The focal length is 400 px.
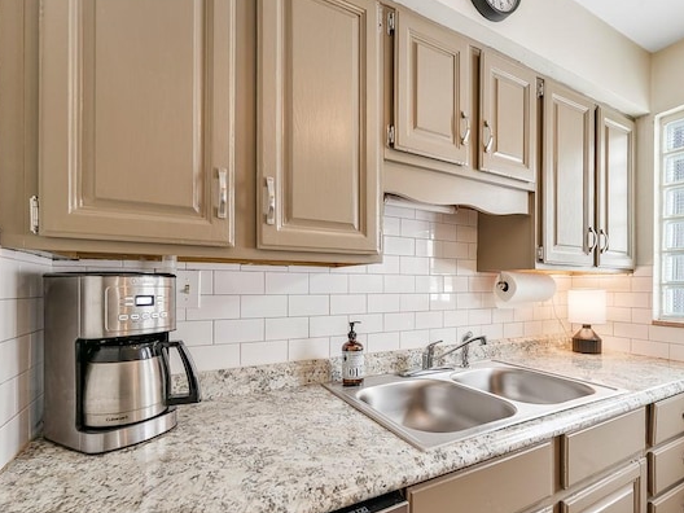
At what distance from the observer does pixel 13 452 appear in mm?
878

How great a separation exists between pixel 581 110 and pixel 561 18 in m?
0.41

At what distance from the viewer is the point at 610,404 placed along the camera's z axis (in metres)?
1.24

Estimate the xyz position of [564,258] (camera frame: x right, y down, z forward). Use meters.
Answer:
(1.00, 0.01, 1.71)

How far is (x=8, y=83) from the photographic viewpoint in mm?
845

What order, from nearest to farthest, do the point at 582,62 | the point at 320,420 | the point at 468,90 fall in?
the point at 320,420, the point at 468,90, the point at 582,62

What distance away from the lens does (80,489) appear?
0.77m

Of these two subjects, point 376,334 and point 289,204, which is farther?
point 376,334

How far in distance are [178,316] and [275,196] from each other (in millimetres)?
542

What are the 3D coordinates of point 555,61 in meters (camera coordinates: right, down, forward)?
(0.90, -0.82, 1.62)

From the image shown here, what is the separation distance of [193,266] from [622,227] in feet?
6.80

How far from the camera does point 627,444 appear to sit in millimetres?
1300

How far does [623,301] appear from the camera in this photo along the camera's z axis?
2.11 meters

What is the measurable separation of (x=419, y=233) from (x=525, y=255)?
47 centimetres

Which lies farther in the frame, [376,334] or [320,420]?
[376,334]

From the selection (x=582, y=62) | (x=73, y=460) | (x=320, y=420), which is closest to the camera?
(x=73, y=460)

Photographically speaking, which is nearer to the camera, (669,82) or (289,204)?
(289,204)

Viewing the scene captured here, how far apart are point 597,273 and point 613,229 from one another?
332mm

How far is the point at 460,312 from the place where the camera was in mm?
1873

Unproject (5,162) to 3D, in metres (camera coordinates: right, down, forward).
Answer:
(-0.67, -0.19, 0.84)

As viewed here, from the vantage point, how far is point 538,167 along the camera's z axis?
1663 mm

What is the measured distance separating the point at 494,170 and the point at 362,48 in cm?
67

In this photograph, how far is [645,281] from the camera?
6.60ft
